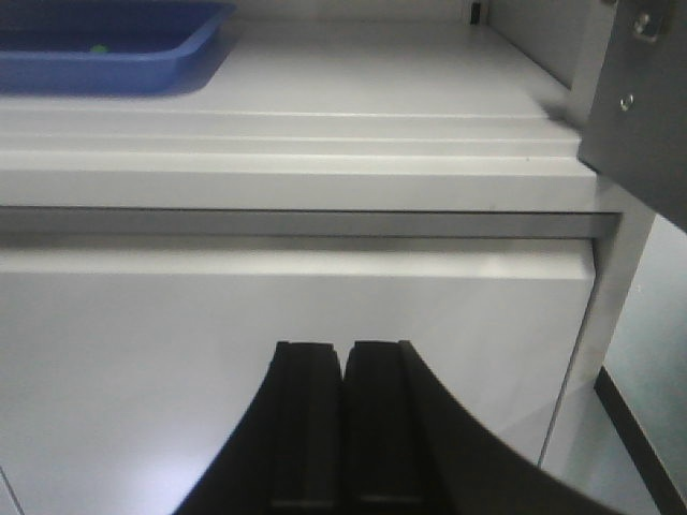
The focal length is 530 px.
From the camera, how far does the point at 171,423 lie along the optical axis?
376 mm

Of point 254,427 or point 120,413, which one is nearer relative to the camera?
point 254,427

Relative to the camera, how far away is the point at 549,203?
0.966ft

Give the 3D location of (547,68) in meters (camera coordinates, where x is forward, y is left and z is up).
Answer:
(0.432, -0.167, 0.140)

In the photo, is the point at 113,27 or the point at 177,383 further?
the point at 113,27

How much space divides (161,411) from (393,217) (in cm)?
21.4

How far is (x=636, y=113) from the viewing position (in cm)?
24.9

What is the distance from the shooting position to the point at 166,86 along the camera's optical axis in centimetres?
37.9

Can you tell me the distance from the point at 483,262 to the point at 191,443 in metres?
0.25

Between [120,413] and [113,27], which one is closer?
[120,413]

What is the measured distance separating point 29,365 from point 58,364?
19 millimetres

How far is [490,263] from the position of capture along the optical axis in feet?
1.04

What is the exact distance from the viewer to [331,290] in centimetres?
32.1

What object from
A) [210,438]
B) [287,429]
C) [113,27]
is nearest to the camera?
[287,429]

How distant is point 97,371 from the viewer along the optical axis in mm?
352

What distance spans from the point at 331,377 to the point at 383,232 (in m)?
0.21

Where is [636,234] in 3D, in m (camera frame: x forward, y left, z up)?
(0.310, -0.170, 0.004)

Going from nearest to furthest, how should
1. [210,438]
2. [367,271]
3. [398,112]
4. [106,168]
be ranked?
[106,168] < [367,271] < [398,112] < [210,438]

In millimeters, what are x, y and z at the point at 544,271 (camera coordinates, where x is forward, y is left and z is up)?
(320, -122, -19)

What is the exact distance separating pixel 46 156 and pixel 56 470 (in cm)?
25.8

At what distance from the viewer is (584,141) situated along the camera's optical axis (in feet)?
0.95

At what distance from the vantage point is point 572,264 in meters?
0.32
